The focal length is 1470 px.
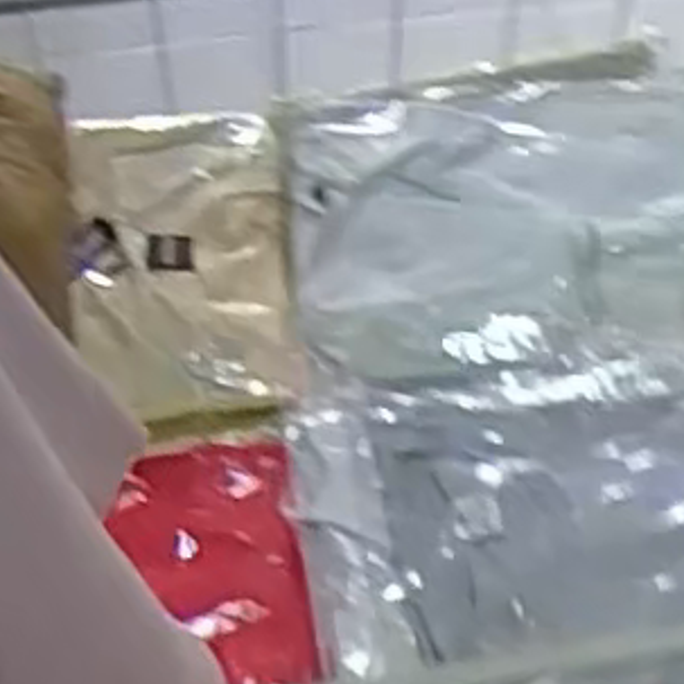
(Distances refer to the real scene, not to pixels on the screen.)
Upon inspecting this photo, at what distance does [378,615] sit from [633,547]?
189 millimetres

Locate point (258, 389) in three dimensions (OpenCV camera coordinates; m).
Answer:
(-0.064, 0.037, 1.144)

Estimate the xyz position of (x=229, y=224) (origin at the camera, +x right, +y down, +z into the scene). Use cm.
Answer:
(-9.2, -9.6, 121.2)

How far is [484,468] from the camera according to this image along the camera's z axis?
1.107 metres

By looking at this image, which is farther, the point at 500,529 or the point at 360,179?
the point at 360,179

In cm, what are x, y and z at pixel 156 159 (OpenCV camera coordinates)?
(-15.4, -15.2, 122.9)

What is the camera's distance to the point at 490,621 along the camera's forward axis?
1024mm

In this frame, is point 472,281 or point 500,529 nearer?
point 500,529

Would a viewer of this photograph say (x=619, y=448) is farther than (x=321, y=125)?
No

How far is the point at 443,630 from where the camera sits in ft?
3.365

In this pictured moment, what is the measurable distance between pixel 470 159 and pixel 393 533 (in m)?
0.346

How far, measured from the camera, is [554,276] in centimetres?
119.9

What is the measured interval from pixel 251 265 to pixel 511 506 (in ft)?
0.963

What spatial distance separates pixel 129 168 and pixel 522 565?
460 mm

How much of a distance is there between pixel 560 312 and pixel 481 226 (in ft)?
0.325

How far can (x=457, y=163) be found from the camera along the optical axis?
123.5 centimetres

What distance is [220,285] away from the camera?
3.874 ft

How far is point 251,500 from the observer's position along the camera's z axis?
3.593 feet

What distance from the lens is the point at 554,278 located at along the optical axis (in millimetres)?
1197

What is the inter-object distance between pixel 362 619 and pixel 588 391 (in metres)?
0.261

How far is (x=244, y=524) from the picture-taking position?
109.1 cm
